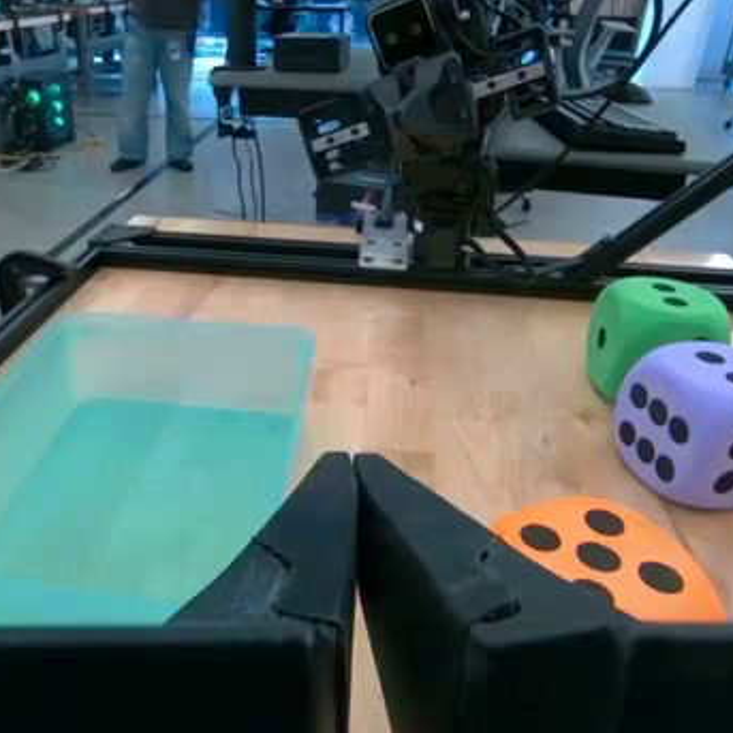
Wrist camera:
toward the orange die located at [584, 537], the camera-relative depth direction for the translucent teal tray located at [90, 496]: closer
Side of the orange die located at [584, 537] the gripper is on (as seen in the image): left
Vertical direction in the photo, the translucent teal tray located at [90, 496] to the green die located at [654, 313]: up.
In distance from the camera, the green die located at [654, 313] compared with the orange die located at [584, 537] is farther.
If the translucent teal tray located at [90, 496] were picked up and set down at the orange die located at [584, 537], it would have traveled across the image to the right.
Horizontal move in the image needed to bring the green die located at [654, 313] to the translucent teal tray located at [90, 496]: left.
